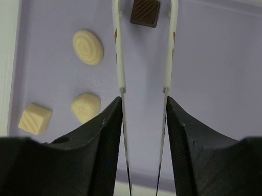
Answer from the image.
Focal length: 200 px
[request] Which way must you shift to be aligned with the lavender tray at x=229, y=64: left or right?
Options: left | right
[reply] right
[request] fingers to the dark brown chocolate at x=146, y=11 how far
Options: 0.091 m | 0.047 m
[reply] 0.091 m
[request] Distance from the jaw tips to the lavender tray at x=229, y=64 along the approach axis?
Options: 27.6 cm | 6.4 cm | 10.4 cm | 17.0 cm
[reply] 6.4 cm
